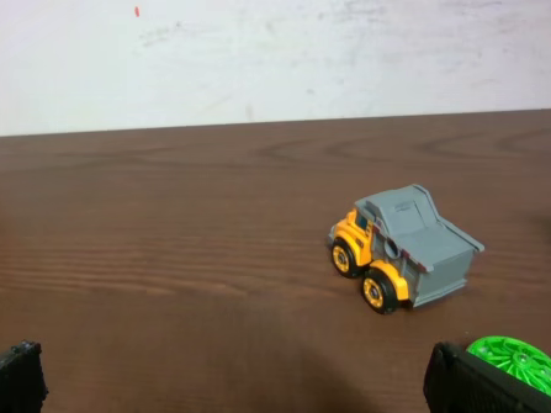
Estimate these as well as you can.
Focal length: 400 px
Question: Suppose the gripper picks items starting from the bottom of the frame and working up. Which of the truck or the green disc does it pick second? Answer in JSON.
Answer: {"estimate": "the truck"}

Question: To push the truck closer to the green disc, which way in the camera image should the gripper shove it, left or right? Answer in JSON.
Answer: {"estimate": "right"}

Question: Reading the scene right to left like a line of text, which comes first, the truck or the green disc? Answer in JSON.
Answer: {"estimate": "the green disc"}

